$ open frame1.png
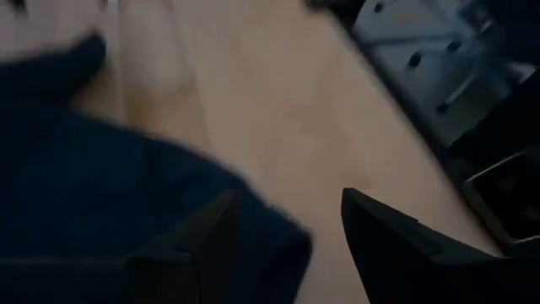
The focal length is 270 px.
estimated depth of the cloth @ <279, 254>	14 cm
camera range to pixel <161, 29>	24 cm
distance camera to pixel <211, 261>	7 cm
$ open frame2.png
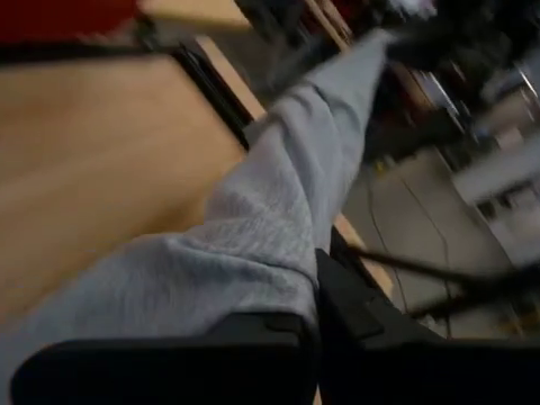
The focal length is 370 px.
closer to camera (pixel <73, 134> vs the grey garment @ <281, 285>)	The grey garment @ <281, 285>
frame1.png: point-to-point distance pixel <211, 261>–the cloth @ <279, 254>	8 cm
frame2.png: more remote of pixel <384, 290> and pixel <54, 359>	Pixel <384, 290>
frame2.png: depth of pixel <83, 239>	41 cm
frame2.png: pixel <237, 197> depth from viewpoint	11 cm
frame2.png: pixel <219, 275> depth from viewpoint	8 cm
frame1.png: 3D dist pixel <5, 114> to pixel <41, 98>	2 cm
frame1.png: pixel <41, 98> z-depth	18 cm
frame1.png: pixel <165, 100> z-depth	20 cm
